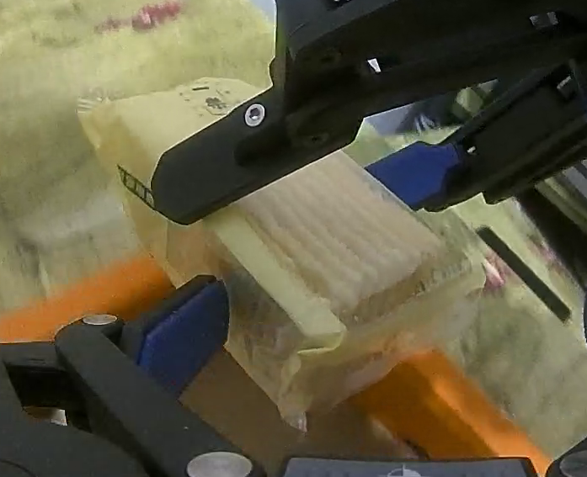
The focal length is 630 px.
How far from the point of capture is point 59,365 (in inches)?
3.80

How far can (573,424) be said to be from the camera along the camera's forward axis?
296mm

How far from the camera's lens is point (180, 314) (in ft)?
0.420

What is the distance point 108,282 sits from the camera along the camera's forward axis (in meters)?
0.241

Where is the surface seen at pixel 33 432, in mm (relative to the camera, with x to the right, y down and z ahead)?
(-33, 25, 72)

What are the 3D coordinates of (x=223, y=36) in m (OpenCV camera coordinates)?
(-0.050, -0.135, 0.415)

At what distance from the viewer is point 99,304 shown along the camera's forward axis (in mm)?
236

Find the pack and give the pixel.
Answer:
[322,250]

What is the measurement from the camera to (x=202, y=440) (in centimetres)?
7.5

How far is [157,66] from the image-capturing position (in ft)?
1.266

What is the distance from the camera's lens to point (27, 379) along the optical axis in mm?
96

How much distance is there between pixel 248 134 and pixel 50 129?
236mm

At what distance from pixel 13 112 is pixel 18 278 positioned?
11.0cm
